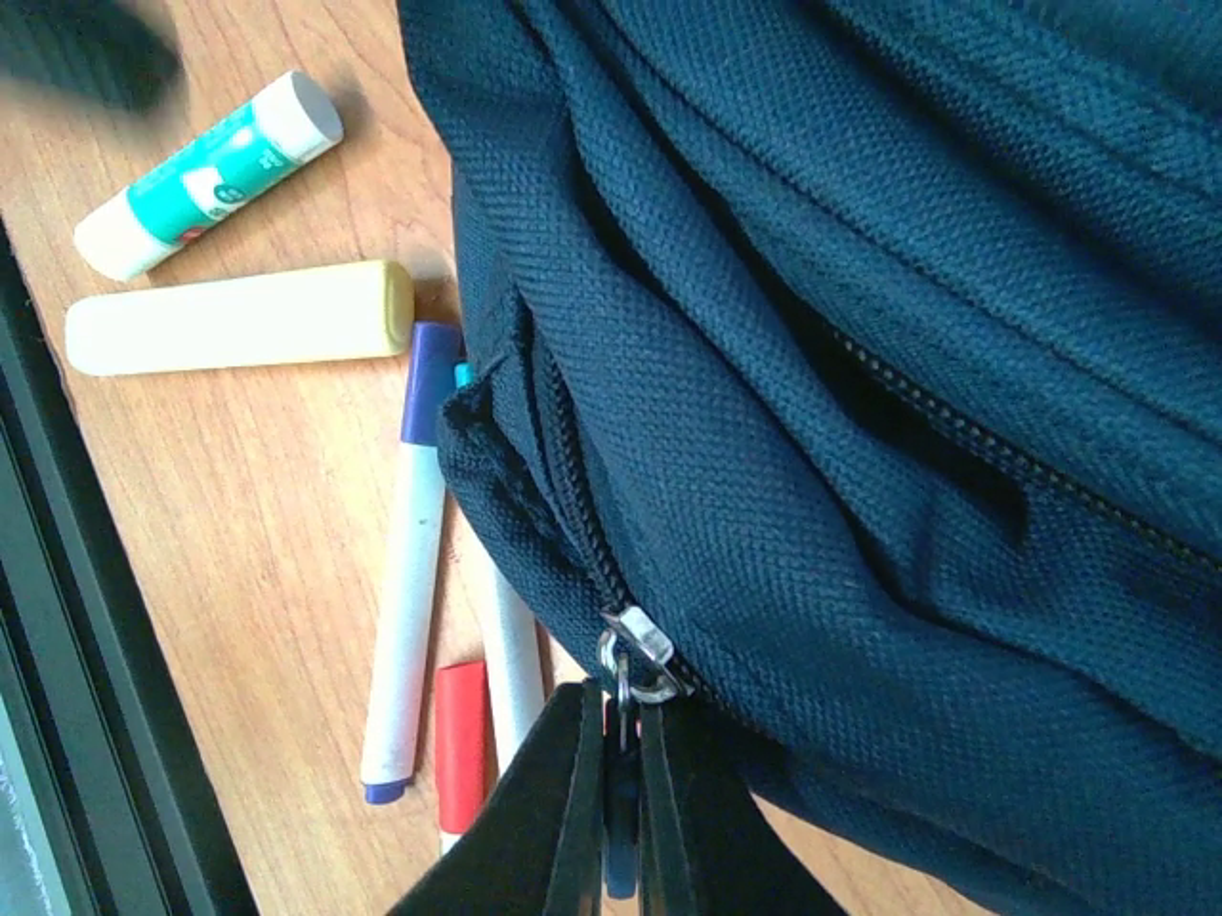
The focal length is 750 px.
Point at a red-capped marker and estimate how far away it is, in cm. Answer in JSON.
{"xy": [461, 705], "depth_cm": 18.1}
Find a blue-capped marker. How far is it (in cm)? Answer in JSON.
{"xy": [409, 581], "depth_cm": 18.7}
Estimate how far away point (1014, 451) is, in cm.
7.7
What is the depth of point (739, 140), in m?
0.079
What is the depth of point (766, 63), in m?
0.078
